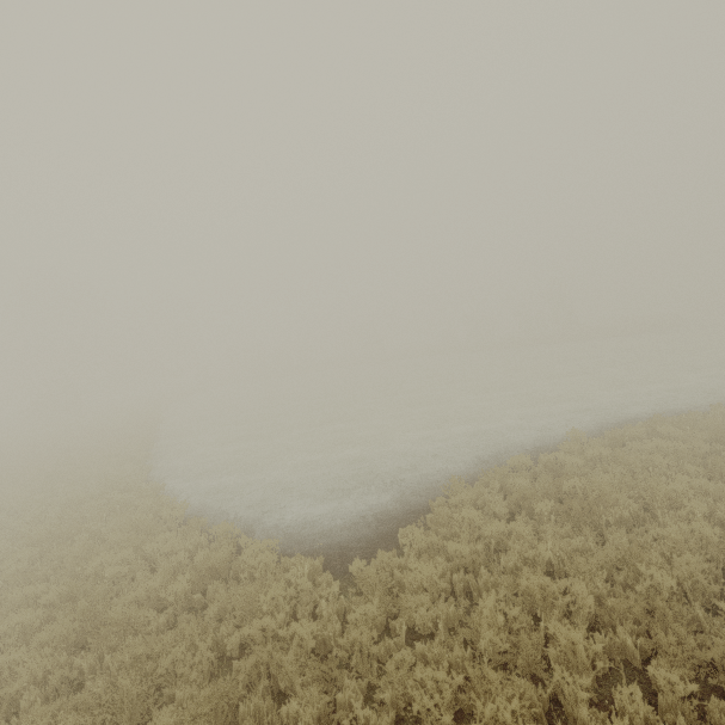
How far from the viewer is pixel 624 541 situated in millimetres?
6724

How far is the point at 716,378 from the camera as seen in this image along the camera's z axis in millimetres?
18792

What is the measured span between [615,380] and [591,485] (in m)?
16.9

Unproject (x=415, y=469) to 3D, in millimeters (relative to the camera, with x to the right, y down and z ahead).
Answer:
(1792, 3665, 13006)

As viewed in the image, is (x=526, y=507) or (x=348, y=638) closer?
(x=348, y=638)

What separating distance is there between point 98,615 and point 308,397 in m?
29.3

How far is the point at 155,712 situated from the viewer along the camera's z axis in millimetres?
5210

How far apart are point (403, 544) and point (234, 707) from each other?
4251mm

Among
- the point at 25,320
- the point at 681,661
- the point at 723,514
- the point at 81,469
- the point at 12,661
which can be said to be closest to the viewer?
the point at 681,661

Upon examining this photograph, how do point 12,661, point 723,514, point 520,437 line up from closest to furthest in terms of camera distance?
point 12,661, point 723,514, point 520,437

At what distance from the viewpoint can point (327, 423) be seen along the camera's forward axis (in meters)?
23.8

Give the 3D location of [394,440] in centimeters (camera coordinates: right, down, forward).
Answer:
(148, 355, 1740)

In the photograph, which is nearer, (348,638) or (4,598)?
(348,638)

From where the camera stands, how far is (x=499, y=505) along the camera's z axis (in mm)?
8812

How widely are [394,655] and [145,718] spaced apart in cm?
340

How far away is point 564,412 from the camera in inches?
669

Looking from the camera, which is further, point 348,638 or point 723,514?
point 723,514

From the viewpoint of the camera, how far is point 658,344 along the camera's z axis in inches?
1288

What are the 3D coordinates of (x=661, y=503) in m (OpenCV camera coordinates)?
(6.05, 2.87, 7.67)

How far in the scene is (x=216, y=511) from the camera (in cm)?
1217
